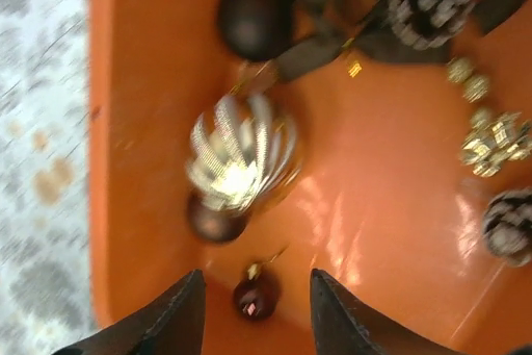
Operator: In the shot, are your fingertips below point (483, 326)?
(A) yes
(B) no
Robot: B
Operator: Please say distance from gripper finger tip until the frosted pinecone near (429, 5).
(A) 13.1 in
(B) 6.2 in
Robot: B
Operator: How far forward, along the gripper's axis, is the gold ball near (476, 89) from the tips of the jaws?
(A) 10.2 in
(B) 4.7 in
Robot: B
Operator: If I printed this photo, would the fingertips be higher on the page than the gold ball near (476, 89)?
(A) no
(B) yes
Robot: A
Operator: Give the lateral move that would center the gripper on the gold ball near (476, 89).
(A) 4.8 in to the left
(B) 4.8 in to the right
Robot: B
